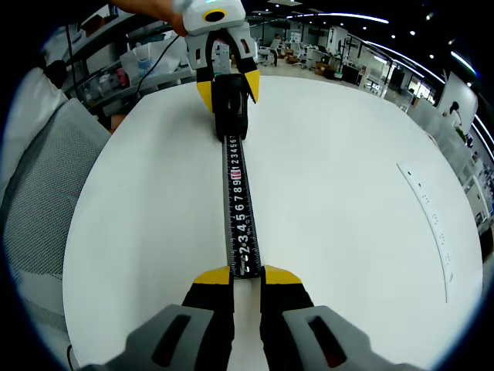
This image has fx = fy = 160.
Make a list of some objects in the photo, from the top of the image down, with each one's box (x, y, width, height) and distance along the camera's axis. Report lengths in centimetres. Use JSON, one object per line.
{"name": "white office chair", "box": [258, 39, 23, 27], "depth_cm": 328.4}
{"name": "cardboard box", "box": [315, 62, 20, 15], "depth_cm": 313.9}

